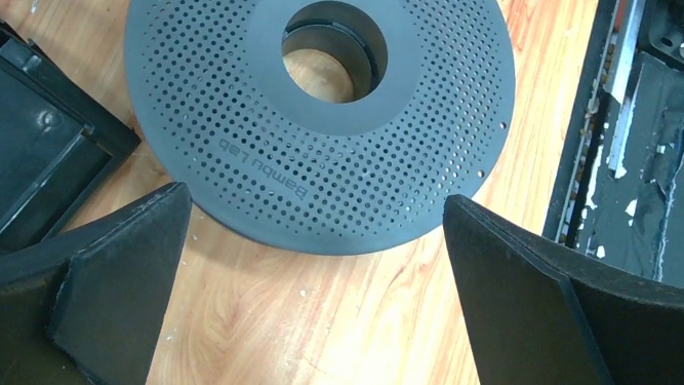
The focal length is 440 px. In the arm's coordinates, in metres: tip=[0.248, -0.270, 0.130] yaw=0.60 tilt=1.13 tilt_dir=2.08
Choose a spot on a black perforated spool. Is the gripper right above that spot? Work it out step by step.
Black perforated spool: pixel (323, 177)
Going straight down, the gripper lands at: (295, 213)
Offset right in the image: about 0.013 m
Offset up in the image: about 0.017 m
Image right, in the arm's axes = (cos(yaw), sin(yaw)) = (cos(0.60), sin(0.60)) = (0.825, 0.565)
Image up, in the arm's axes = (-sin(yaw), cos(yaw)) = (-0.565, 0.825)
Move = offset right * image right + offset up * image up = 0.013 * (0.825, 0.565) + 0.017 * (-0.565, 0.825) = (0.001, 0.021) m
New position = tip + move = (0.248, -0.270) + (0.001, 0.021) = (0.249, -0.249) m
Distance to move = sqrt(0.001^2 + 0.021^2) = 0.021 m
Lined up (within 0.02 m)? 0.021 >= 0.02, so no
